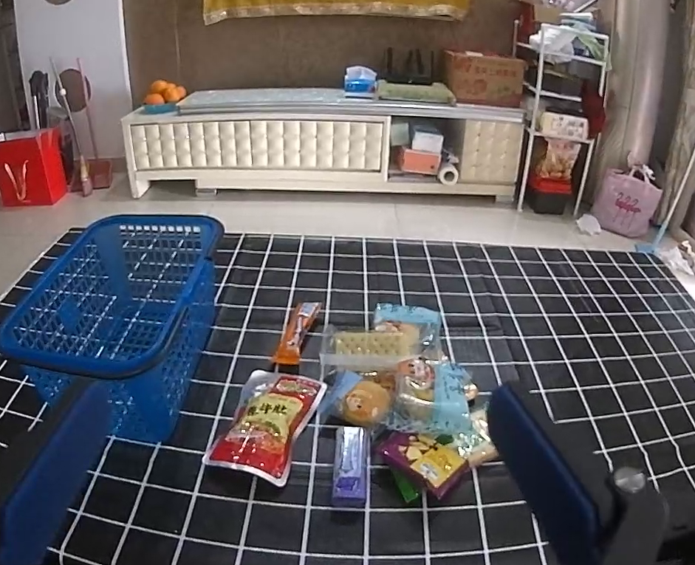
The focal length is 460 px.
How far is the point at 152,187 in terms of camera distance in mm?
1944

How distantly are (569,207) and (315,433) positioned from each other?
183.3cm

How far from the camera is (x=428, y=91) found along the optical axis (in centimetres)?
168.3

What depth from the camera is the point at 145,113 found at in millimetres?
1721

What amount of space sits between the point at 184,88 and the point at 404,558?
215.3 centimetres

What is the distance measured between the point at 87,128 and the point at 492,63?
1968 mm

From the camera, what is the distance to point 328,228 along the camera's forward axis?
166.6cm

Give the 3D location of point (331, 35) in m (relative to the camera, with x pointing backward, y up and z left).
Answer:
(-1.795, 1.093, 0.048)

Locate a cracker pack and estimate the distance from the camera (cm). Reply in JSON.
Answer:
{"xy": [365, 343], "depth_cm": 47.7}

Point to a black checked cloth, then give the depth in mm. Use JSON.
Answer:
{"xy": [577, 340], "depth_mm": 543}

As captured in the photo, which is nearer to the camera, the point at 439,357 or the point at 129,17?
the point at 439,357

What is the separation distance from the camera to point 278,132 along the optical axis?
1.727m

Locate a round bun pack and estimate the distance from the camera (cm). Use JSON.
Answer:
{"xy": [365, 403], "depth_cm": 41.9}

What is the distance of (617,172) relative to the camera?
167.5cm

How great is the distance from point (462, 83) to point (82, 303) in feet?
5.494

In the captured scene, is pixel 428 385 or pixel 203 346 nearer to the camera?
pixel 428 385

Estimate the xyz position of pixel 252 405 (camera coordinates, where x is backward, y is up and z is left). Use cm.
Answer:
(-42.7, -12.1, 9.1)

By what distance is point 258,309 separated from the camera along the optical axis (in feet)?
1.896

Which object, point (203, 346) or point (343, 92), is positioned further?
point (343, 92)

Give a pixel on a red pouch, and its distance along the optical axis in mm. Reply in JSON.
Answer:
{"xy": [266, 426], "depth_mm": 401}

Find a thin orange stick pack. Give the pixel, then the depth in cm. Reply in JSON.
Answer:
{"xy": [297, 335], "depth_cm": 50.7}

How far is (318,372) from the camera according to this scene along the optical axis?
492 mm

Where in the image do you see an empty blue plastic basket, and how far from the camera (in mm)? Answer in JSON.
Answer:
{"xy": [120, 312], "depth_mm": 547}
